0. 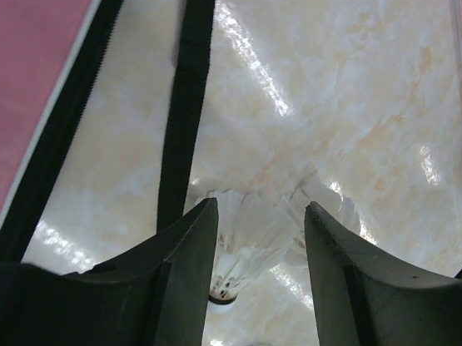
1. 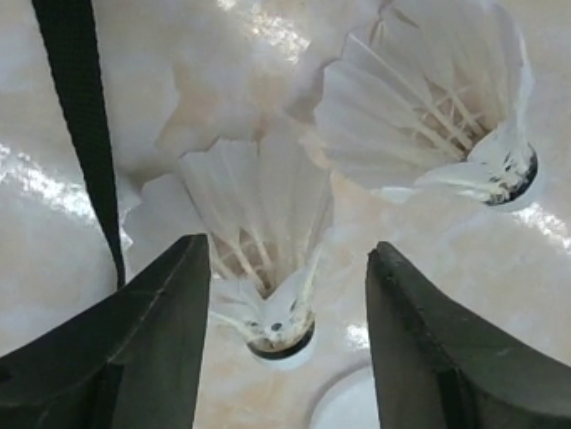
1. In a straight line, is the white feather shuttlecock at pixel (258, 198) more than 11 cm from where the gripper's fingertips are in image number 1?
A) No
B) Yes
A) No
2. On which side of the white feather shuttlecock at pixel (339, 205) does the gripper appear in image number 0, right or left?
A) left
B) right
A) left
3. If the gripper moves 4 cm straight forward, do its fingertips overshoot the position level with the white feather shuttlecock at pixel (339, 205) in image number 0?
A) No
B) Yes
A) No
